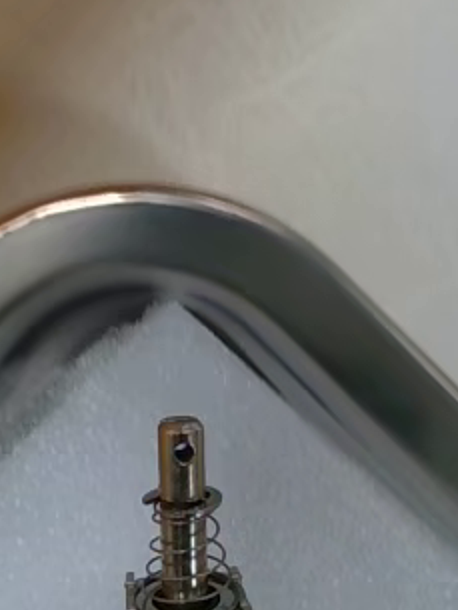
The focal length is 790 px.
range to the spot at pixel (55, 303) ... 116 mm
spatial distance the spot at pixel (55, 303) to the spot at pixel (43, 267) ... 10 mm
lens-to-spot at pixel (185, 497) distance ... 100 mm
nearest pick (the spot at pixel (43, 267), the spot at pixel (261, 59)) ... The spot at pixel (43, 267)
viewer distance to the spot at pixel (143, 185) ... 135 mm
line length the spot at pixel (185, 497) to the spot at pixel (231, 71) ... 73 mm
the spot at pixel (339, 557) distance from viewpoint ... 148 mm
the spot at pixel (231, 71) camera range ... 134 mm
